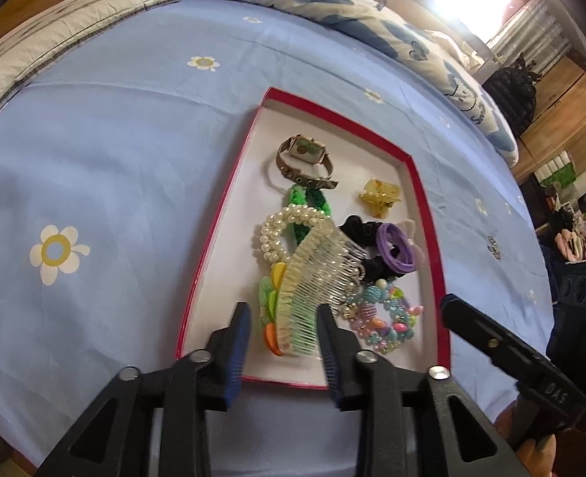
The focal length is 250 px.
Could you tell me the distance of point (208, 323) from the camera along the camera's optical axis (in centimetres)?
13.5

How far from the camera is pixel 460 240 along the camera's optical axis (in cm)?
31.5

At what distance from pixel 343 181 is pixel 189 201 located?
0.154 m

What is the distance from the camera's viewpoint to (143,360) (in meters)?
0.106

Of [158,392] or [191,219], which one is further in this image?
[191,219]

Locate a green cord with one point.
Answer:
[308, 203]

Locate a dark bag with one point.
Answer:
(513, 93)

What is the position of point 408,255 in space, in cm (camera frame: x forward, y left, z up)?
(18.9, -9.6, -1.3)

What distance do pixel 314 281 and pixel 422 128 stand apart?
18.37 inches

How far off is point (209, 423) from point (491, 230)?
57.9 cm

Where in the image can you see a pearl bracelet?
(282, 235)

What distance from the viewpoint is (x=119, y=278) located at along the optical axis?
0.121 m

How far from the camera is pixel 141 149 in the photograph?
0.171m

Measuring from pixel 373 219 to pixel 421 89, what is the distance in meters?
0.703

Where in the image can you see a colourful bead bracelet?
[386, 317]

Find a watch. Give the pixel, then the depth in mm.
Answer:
(304,157), 234 mm

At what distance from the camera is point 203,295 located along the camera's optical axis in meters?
0.142

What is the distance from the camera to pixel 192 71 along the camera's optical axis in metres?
0.246

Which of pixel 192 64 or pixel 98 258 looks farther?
pixel 192 64

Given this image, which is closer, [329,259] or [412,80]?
[329,259]

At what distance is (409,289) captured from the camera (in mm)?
217

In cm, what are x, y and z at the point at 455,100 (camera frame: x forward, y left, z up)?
(70.1, -64.8, 54.9)

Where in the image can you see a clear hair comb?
[318,281]
